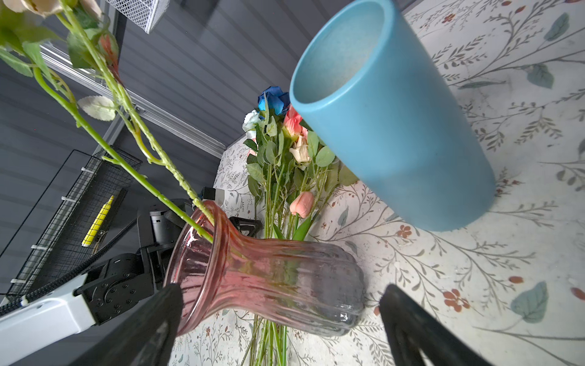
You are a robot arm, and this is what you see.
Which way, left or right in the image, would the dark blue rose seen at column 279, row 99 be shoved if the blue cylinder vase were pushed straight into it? left
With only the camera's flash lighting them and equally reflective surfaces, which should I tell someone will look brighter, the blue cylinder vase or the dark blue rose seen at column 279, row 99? the blue cylinder vase
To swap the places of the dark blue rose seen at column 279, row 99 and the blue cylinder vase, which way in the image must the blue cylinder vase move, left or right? left
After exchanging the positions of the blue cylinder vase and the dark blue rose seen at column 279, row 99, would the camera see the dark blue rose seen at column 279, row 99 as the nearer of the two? yes
